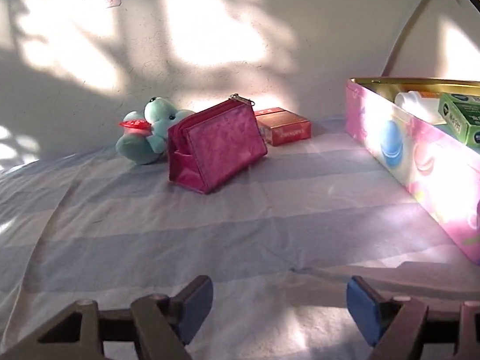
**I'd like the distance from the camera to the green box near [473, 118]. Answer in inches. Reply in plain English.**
In this image, the depth of the green box near [473, 118] is roughly 10.8 inches.

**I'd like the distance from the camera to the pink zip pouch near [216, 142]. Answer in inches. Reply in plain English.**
In this image, the depth of the pink zip pouch near [216, 142] is roughly 11.8 inches.

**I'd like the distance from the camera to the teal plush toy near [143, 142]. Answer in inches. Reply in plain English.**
In this image, the depth of the teal plush toy near [143, 142] is roughly 13.4 inches.

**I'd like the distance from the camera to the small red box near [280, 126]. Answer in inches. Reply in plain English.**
In this image, the depth of the small red box near [280, 126] is roughly 15.3 inches.

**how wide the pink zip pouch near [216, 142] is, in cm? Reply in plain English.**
To grasp the pink zip pouch near [216, 142], the gripper must open about 6.9 centimetres.

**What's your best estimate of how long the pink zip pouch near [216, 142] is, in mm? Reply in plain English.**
End to end, the pink zip pouch near [216, 142] spans about 102 millimetres.

